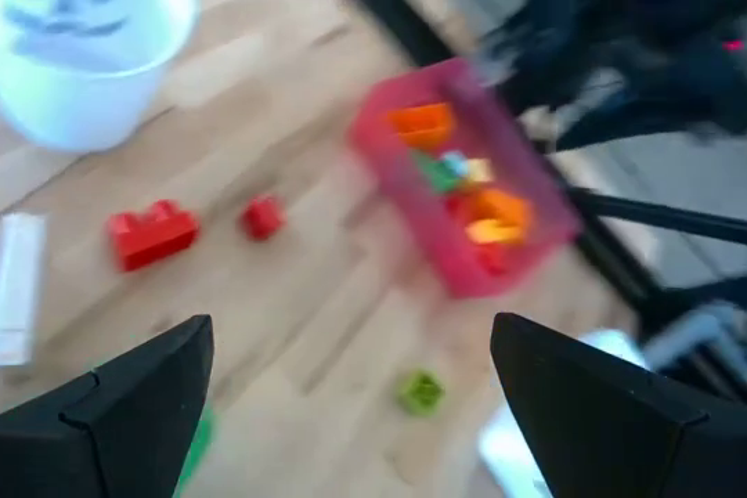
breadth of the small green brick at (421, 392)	40 mm
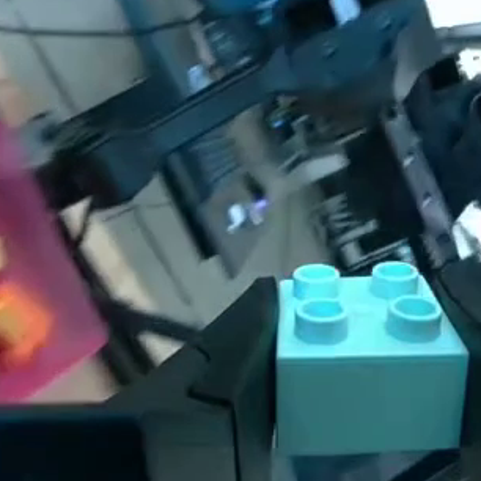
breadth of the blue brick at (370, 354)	31 mm
